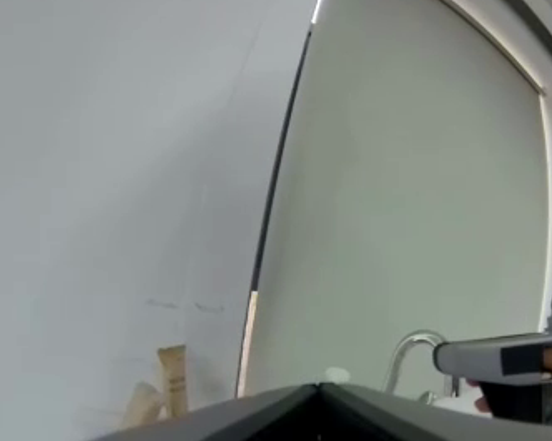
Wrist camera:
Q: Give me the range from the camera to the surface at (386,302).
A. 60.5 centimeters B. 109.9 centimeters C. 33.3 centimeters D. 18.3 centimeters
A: A
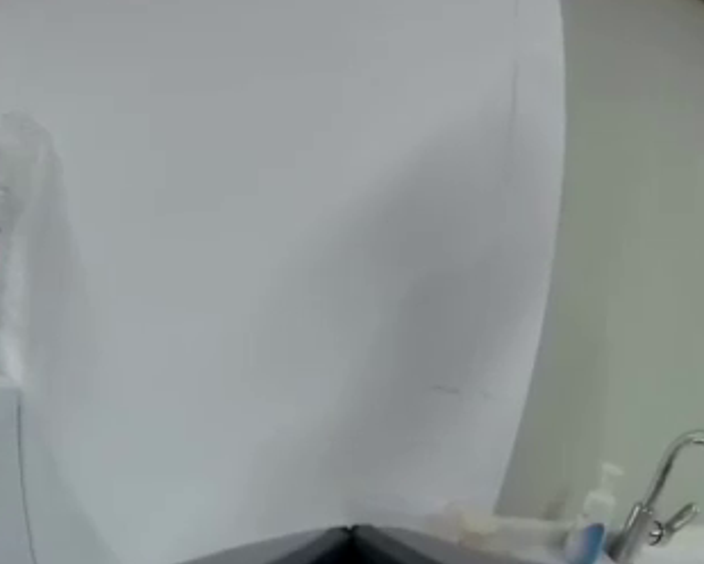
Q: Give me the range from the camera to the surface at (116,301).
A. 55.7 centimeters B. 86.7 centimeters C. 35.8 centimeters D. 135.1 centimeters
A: A
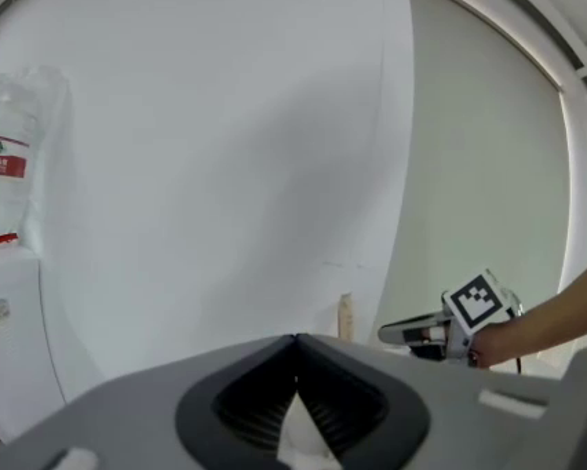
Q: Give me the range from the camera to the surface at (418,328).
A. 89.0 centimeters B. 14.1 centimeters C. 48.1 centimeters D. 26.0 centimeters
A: D
